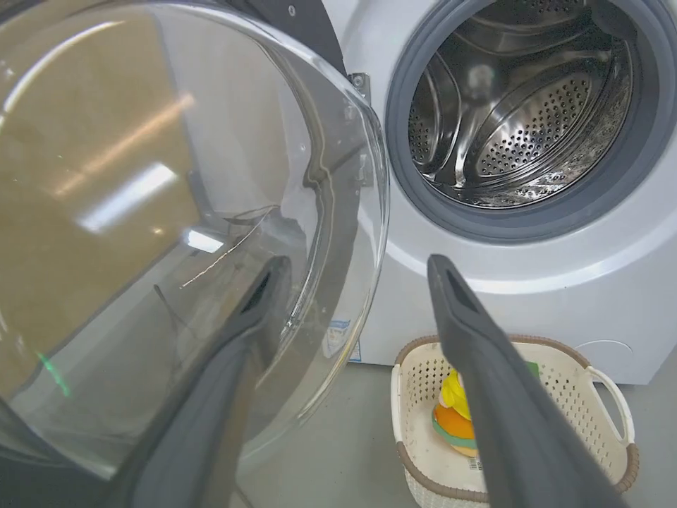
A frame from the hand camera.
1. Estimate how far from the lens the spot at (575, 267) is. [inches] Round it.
19 in, roughly.
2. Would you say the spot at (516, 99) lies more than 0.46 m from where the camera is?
yes
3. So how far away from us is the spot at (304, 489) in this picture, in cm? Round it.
I'd say 54 cm.
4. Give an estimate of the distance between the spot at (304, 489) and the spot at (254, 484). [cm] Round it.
Roughly 8 cm.
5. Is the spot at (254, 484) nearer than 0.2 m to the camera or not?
no
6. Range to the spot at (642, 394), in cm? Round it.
Close to 57 cm.
